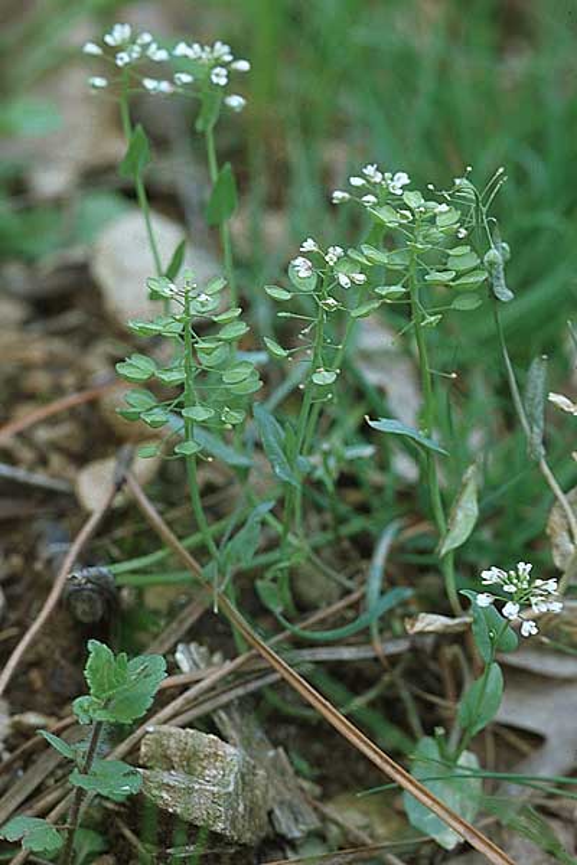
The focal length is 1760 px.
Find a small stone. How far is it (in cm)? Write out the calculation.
Pixel: (205, 783)
Edges: (142, 741), (267, 823)
Size in the image = √((267 - 142)² + (823 - 741)²) = 149 px
Physical size ≈ 4.0 cm
Depth = focal length × physical size / size in the image = 1760 × 4.0 / 149 = 47.2 cm
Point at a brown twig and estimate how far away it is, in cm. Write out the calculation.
Pixel: (325, 704)
Edges: (129, 485), (512, 862)
Size in the image = √((512 - 129)² + (862 - 485)²) = 537 px
Physical size ≈ 14.8 cm
Depth = focal length × physical size / size in the image = 1760 × 14.8 / 537 = 48.5 cm
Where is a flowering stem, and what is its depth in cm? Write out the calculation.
Pixel: (429, 428)
Edges: (411, 250), (455, 613)
Size in the image = √((455 - 411)² + (613 - 250)²) = 366 px
Physical size ≈ 10.3 cm
Depth = focal length × physical size / size in the image = 1760 × 10.3 / 366 = 49.5 cm
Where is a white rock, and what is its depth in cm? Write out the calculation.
Pixel: (137, 263)
Edges: (98, 286), (183, 235)
Size in the image = √((183 - 98)² + (286 - 235)²) = 99 px
Physical size ≈ 3.8 cm
Depth = focal length × physical size / size in the image = 1760 × 3.8 / 99 = 67.6 cm
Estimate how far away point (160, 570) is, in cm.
55.5
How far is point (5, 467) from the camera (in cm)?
59.9
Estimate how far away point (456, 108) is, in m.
0.730
